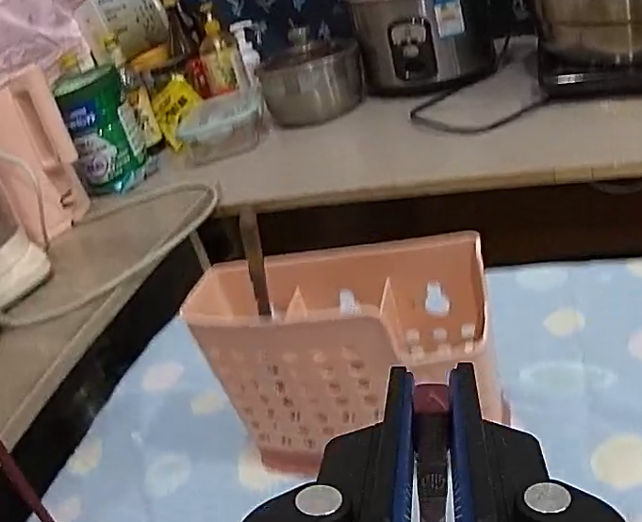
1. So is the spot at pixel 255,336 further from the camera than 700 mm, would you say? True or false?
false
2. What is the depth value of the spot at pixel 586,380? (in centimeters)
Roughly 39.7 cm.
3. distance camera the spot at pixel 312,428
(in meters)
The spot at pixel 312,428 sits about 0.384 m away.
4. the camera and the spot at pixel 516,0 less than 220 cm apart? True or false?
true
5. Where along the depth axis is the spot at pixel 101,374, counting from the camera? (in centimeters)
Roughly 74.7 cm.
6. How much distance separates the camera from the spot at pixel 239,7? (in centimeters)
I'd estimate 129.3 cm.
